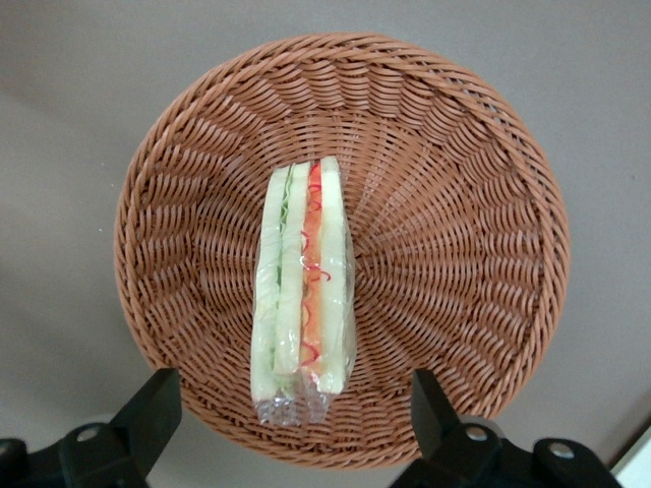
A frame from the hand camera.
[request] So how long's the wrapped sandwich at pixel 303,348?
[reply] about 15.4 centimeters
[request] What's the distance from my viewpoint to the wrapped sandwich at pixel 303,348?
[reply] about 19.6 centimeters
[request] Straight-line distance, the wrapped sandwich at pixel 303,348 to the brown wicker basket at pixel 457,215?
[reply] about 15.1 centimeters
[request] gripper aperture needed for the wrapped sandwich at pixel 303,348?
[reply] about 5.3 centimeters
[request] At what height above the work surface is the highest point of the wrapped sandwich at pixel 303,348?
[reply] about 13.3 centimeters
